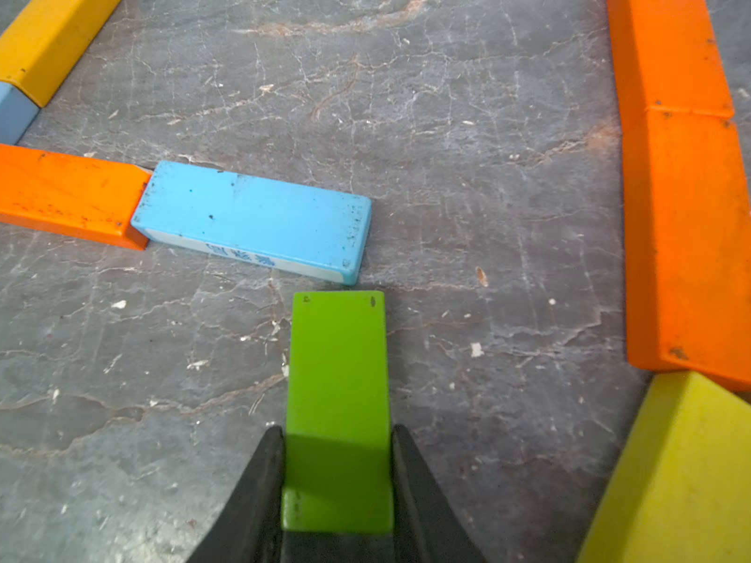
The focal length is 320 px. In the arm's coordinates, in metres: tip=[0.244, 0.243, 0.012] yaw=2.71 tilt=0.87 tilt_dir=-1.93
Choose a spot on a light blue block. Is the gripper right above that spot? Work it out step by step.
Light blue block: at (252, 219)
Going straight down, the gripper lands at: (341, 452)
Offset right in the picture ≈ -0.032 m
Offset up in the picture ≈ 0.071 m
Picture right, in the arm's axes = (cos(yaw), sin(yaw)) = (cos(2.71), sin(2.71)) = (-0.908, 0.418)
Picture up, in the arm's axes = (-sin(yaw), cos(yaw)) = (-0.418, -0.908)
Move = offset right × picture right + offset up × picture up = -0.032 × (-0.908, 0.418) + 0.071 × (-0.418, -0.908) = (-0.001, -0.078) m
New position = tip + move = (0.244, 0.243) + (-0.001, -0.078) = (0.243, 0.165) m
Length of the move = √((-0.001)² + (-0.078)²) = 0.078 m
Lined up (within 0.02 m)? 0.078 ≥ 0.02, so no
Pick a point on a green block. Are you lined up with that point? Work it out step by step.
Green block: at (338, 371)
Going straight down, the gripper lands at: (341, 452)
Offset right in the picture ≈ 0.000 m
Offset up in the picture ≈ 0.021 m
Picture right, in the arm's axes = (cos(yaw), sin(yaw)) = (cos(2.71), sin(2.71)) = (-0.908, 0.418)
Picture up, in the arm's axes = (-sin(yaw), cos(yaw)) = (-0.418, -0.908)
Move = offset right × picture right + offset up × picture up = 0.000 × (-0.908, 0.418) + 0.021 × (-0.418, -0.908) = (-0.009, -0.019) m
New position = tip + move = (0.244, 0.243) + (-0.009, -0.019) = (0.235, 0.224) m
Length of the move = √((-0.009)² + (-0.019)²) = 0.021 m
Lined up (within 0.02 m)? 0.021 ≥ 0.02, so no
